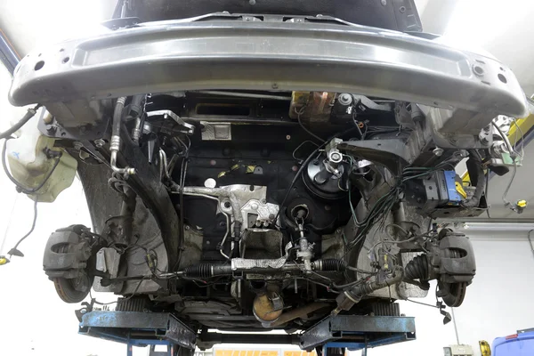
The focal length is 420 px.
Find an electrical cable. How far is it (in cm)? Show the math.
Pixel: (27, 235)
Edges: (10, 256), (36, 200)
Size in the image = √((36 - 10)² + (256 - 200)²) = 62 px
Real size ≈ 20.1 cm
Depth = focal length · real size / size in the image = 420 · 20.1 / 62 = 136.2 cm
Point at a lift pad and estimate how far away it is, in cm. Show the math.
Pixel: (137, 327)
Edges: (81, 322), (195, 334)
Size in the image = √((195 - 81)² + (334 - 322)²) = 115 px
Real size ≈ 46.5 cm
Depth = focal length · real size / size in the image = 420 · 46.5 / 115 = 169.8 cm
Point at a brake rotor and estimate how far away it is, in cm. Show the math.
Pixel: (453, 288)
Edges: (452, 307), (453, 250)
Size in the image = √((453 - 452)² + (307 - 250)²) = 57 px
Real size ≈ 18.3 cm
Depth = focal length · real size / size in the image = 420 · 18.3 / 57 = 134.8 cm
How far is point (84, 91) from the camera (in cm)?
102.6
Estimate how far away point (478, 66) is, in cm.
102.8
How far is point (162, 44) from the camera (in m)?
1.015
